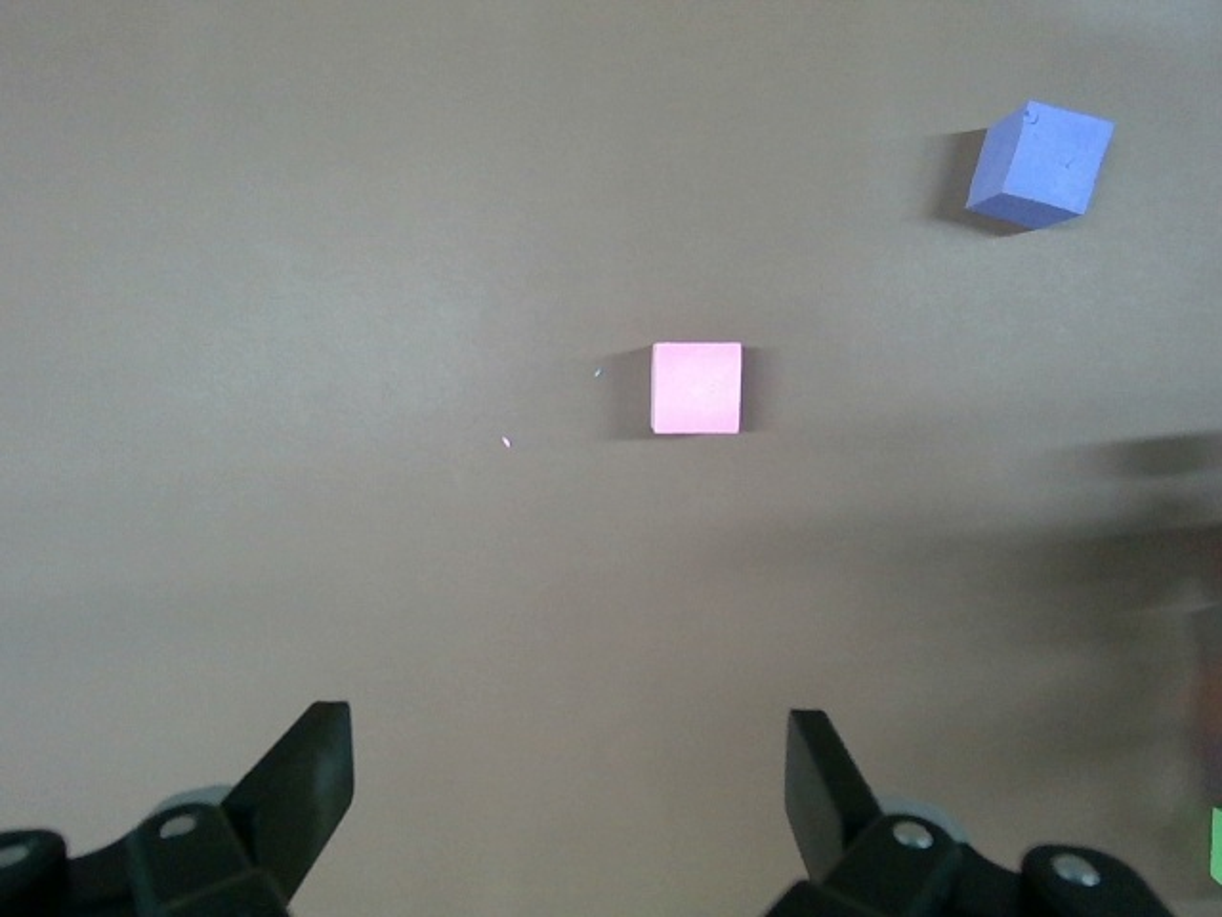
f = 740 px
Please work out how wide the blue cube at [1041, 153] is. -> I'd put it at 3.1 in.
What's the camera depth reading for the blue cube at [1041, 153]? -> Looks like 19.5 in.
